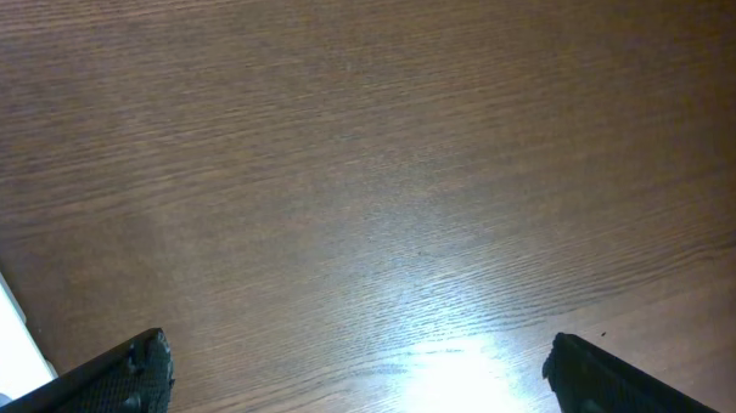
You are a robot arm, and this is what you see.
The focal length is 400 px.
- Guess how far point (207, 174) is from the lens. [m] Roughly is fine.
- Somewhere near 0.24 meters.
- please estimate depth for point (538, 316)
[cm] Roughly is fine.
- About 33 centimeters.
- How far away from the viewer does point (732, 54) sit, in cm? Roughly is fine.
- It's roughly 34 centimeters from the lens.
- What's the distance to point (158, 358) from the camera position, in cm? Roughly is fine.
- The camera is 9 centimeters from point (158, 358).
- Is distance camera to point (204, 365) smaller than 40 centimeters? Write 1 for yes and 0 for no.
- 1
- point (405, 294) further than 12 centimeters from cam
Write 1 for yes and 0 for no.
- 1
